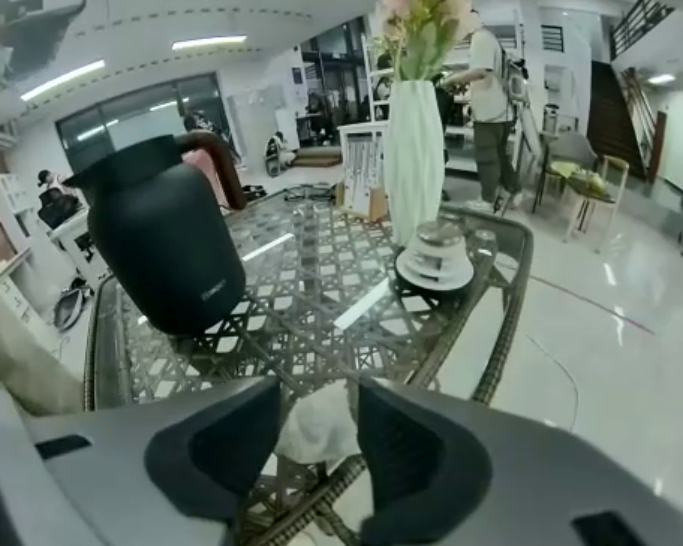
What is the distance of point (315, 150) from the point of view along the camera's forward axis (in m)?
4.621

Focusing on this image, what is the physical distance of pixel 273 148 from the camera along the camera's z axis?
4130mm

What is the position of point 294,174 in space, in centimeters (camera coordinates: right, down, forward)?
(-85.9, -186.0, 394.9)

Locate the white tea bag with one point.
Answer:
[315, 431]

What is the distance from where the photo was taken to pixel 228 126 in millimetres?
4375

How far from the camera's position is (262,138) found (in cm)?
451.5

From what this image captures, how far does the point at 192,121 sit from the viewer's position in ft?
6.676

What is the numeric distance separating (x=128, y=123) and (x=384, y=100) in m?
4.916

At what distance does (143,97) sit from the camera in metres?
2.875

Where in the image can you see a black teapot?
(164, 253)

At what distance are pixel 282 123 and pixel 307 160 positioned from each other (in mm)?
1500

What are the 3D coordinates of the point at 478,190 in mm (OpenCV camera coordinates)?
(1556, -911, 2294)

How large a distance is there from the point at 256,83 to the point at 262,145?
1534 mm

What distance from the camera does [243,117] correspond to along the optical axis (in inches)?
159.15

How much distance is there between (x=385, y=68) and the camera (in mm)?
2420

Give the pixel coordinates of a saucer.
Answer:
(439,259)
